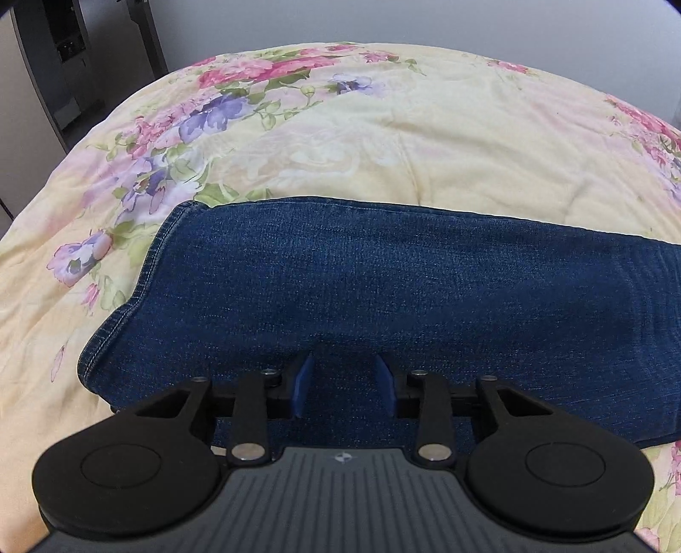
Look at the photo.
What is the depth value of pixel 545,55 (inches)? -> Around 40.8 in.
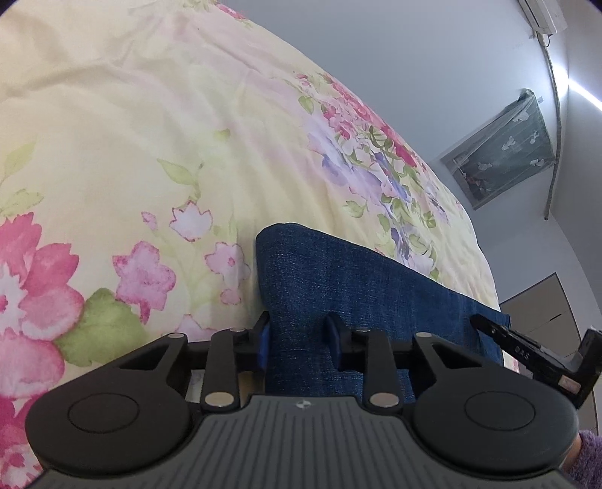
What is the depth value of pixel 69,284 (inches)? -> Around 3.3 in.
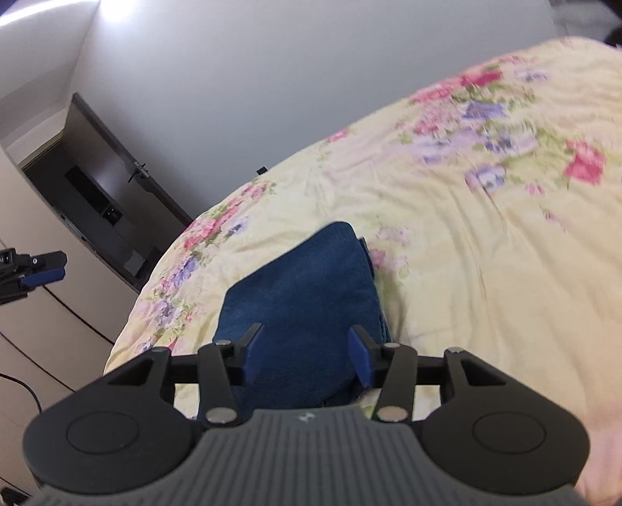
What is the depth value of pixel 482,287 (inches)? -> Around 10.0 in.
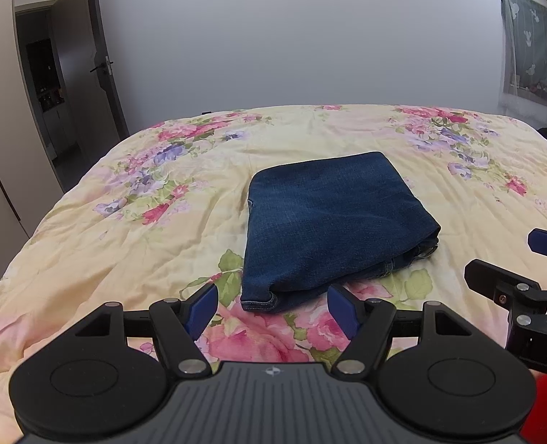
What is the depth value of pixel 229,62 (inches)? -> Around 68.9 in.
